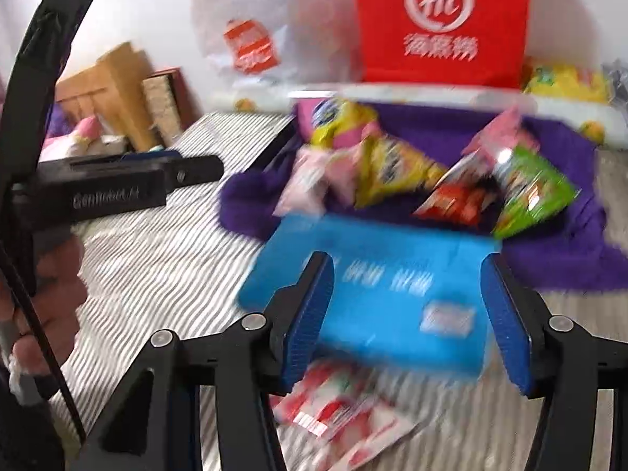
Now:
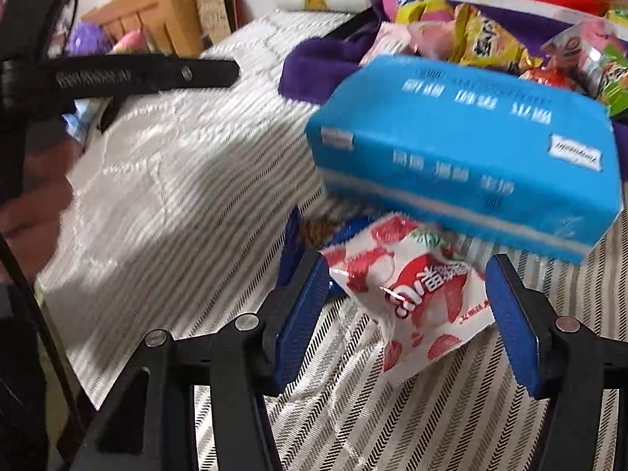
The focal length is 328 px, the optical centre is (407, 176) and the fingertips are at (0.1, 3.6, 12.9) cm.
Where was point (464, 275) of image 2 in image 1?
[367, 412]
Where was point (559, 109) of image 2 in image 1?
[441, 269]
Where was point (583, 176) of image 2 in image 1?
[447, 348]
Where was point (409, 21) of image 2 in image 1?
[323, 145]
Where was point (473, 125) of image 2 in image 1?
[359, 303]
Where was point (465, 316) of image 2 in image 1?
[375, 436]
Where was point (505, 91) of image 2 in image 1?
[390, 260]
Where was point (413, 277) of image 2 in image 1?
[331, 414]
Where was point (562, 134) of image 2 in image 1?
[440, 298]
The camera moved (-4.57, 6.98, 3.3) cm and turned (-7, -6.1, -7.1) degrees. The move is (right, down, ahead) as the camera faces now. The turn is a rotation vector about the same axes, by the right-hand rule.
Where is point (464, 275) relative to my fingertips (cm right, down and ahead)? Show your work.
Same point in image 1: (367, 412)
Lens distortion: too large to triangulate
Estimated depth ≈ 13.9 cm
Right of the camera ≈ 2.5 cm
Down from the camera ≈ 4.4 cm
From the fingertips = (right, down, depth) - fingertips = (2.5, 4.4, 13.9) - (0.1, 3.6, 12.9) = (2.4, 0.8, 1.0) cm
If I closed now, would that point be between the fingertips? maybe
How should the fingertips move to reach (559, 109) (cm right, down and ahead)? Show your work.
Same point in image 1: (441, 269)
Lens distortion: too large to triangulate
Estimated depth ≈ 15.4 cm
Right of the camera ≈ 7.9 cm
Down from the camera ≈ -3.5 cm
From the fingertips = (right, down, depth) - fingertips = (7.9, -3.5, 15.4) - (0.1, 3.6, 12.9) = (7.8, -7.1, 2.5) cm
If I closed now, would that point be between the fingertips? no
